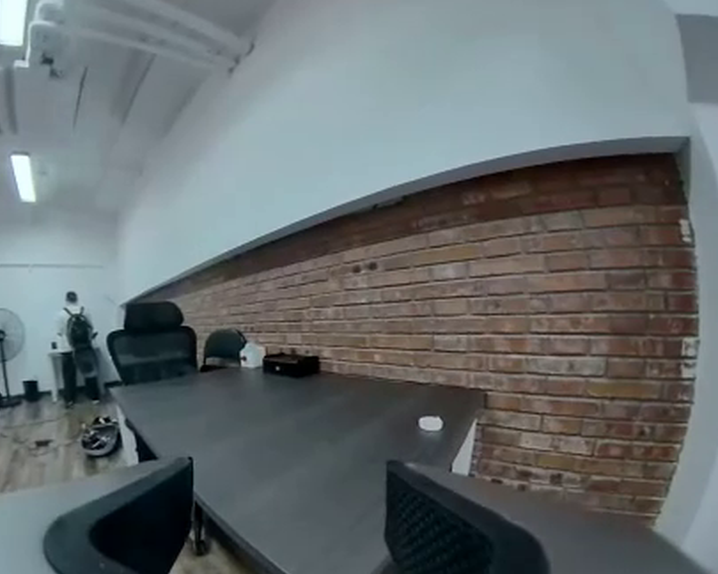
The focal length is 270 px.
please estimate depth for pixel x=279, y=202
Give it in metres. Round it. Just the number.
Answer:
1.20
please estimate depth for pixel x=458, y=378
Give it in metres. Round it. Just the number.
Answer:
0.88
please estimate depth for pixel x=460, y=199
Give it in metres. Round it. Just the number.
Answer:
0.93
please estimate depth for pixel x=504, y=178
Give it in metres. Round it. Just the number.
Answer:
0.86
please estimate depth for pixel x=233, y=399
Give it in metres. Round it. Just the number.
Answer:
0.75
